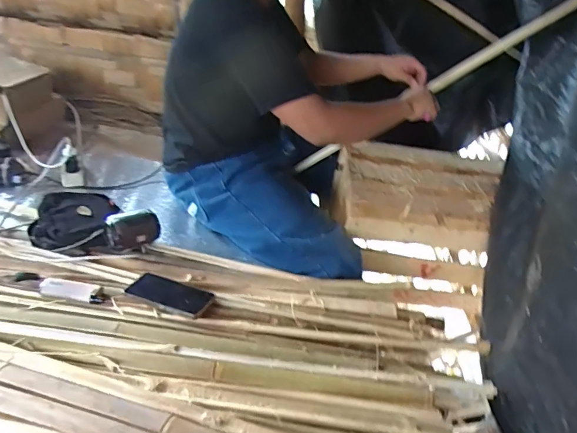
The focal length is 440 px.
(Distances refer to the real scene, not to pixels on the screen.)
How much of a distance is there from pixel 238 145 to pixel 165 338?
1.629 ft

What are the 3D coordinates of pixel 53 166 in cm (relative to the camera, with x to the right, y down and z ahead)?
(-59.8, -12.8, 114.6)

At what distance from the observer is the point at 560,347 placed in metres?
0.603

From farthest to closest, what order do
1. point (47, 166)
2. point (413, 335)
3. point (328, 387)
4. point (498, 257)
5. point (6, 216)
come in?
point (47, 166) > point (6, 216) > point (498, 257) > point (413, 335) > point (328, 387)

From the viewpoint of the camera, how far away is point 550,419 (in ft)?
2.049

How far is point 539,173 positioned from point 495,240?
171mm

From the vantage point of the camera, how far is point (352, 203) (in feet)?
3.277

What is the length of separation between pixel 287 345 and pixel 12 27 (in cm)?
122.9

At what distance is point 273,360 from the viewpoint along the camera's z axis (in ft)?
2.475

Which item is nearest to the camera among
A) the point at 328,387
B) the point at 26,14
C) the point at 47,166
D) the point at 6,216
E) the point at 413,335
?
the point at 328,387

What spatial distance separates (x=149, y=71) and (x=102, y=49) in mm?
150

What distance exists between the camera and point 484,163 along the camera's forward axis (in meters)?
1.306

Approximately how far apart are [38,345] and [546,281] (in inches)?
32.13

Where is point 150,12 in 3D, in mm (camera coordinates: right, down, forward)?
(-429, -638, 1389)

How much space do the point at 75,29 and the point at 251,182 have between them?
0.790m

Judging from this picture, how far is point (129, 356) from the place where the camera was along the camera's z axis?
72.9cm

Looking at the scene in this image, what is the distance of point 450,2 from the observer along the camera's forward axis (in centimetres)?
148.7

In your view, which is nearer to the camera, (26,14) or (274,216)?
(274,216)

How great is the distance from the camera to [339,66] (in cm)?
121.3

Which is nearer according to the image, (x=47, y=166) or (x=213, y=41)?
(x=213, y=41)

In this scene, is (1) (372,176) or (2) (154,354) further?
(1) (372,176)

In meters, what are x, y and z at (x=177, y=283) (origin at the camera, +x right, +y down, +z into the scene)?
(-0.218, 0.132, 0.877)

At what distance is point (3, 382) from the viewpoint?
67.4 centimetres
